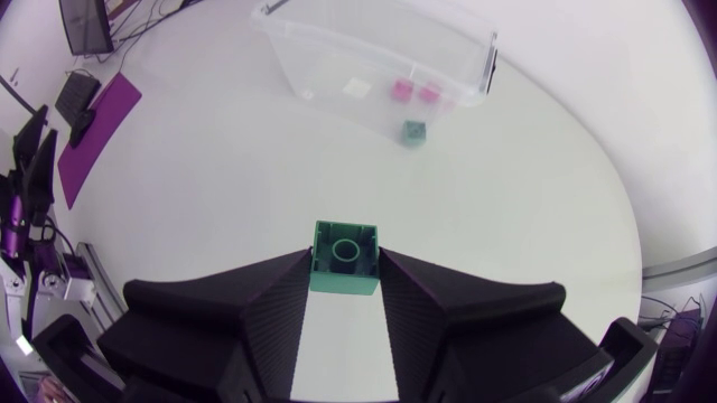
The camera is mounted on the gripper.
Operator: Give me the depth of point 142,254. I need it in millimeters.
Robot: Around 310 mm.
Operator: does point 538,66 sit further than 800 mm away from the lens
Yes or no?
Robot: No.
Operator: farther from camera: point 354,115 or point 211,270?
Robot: Point 354,115.
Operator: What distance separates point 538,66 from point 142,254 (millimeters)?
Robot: Around 887 mm.
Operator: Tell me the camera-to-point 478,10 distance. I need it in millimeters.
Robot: Around 414 mm.
